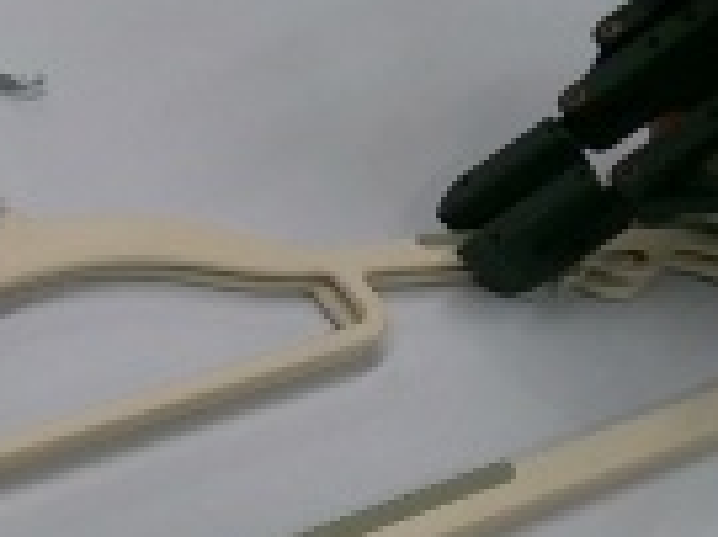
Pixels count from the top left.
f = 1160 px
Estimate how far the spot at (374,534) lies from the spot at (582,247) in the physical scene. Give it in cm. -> About 10.5 centimetres, straight-line.
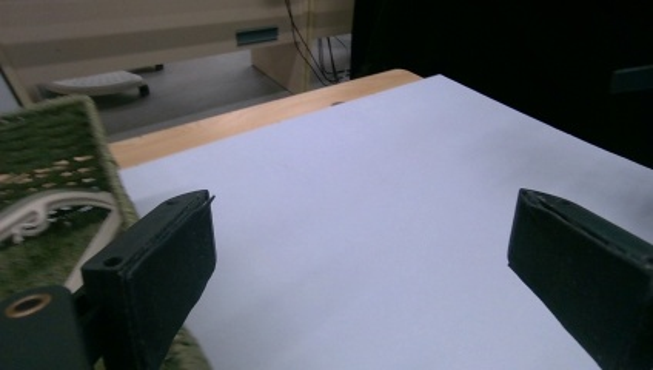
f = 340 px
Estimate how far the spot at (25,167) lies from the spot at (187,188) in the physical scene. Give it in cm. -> About 13.9 centimetres, straight-line.
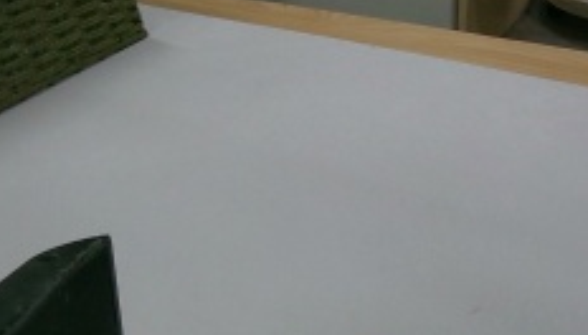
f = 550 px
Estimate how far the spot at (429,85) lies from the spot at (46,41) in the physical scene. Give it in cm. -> About 31.8 centimetres, straight-line.
